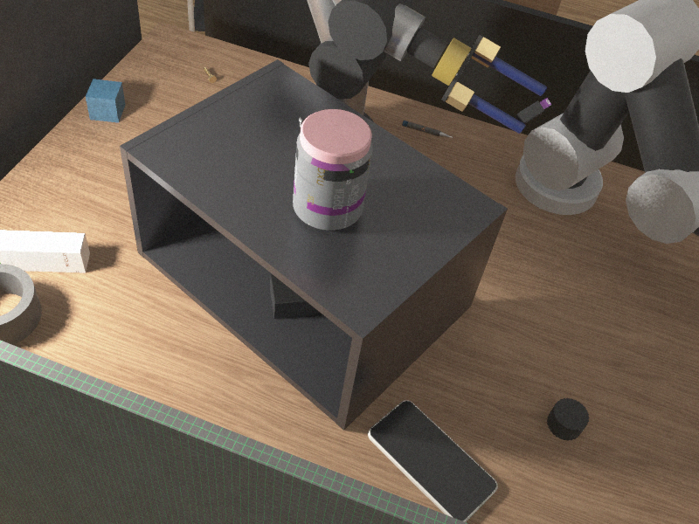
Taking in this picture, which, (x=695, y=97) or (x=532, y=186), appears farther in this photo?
(x=695, y=97)

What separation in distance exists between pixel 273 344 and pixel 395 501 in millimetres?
356

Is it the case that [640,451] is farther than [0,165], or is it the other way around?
[0,165]

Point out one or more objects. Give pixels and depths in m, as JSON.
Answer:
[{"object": "plug", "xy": [533, 111], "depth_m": 1.097}, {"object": "phone", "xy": [432, 461], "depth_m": 0.935}, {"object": "pen", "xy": [425, 129], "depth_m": 1.339}, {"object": "cap", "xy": [567, 419], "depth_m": 0.969}]

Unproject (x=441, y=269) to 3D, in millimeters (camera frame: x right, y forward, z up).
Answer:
(107, 879, -9)

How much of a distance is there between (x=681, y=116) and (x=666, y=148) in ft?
0.15

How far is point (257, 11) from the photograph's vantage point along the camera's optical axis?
64.11 inches

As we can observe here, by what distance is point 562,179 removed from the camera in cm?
119.4

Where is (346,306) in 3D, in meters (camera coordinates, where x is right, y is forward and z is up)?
(-0.003, 0.826, -0.049)

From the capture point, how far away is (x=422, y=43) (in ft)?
3.55

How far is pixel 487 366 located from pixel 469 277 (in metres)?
0.13

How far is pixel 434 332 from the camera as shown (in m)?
1.03

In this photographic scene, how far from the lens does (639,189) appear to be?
3.557 feet

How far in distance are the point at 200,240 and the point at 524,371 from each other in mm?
499

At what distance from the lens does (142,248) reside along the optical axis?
108.8 cm

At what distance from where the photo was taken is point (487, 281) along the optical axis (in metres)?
1.14

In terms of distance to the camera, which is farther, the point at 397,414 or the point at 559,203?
the point at 559,203

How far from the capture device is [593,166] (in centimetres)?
118.8
